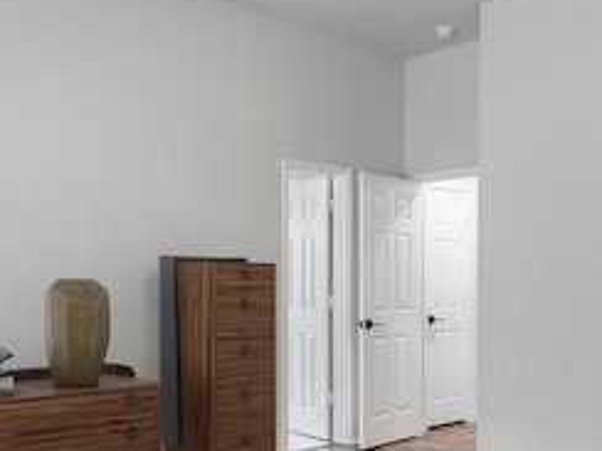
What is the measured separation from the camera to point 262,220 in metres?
5.05

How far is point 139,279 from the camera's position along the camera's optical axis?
14.1 ft

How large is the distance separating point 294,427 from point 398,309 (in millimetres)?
1214

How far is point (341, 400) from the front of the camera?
18.7 feet

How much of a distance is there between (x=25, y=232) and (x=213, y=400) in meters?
1.37

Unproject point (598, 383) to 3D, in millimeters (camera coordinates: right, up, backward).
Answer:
(1557, -871, -4421)

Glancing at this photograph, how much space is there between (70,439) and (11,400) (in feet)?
1.11

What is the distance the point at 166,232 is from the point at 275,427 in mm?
1346

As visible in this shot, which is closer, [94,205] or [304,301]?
[94,205]

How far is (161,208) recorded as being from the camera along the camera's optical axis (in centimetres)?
444

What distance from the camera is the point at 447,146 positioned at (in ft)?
19.8

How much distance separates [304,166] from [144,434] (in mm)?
2458

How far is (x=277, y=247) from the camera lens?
5108 millimetres

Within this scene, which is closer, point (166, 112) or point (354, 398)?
point (166, 112)

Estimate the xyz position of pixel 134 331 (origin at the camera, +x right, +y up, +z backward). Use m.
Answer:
(-0.96, -0.61, -4.25)

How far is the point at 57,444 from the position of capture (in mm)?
3152

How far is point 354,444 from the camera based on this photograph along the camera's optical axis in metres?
5.62

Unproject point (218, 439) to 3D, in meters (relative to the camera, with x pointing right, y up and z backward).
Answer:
(-0.47, -1.20, -4.15)

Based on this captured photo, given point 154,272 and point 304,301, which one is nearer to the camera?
point 154,272

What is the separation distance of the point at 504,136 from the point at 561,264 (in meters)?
0.83

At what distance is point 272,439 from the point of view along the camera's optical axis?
4445 millimetres
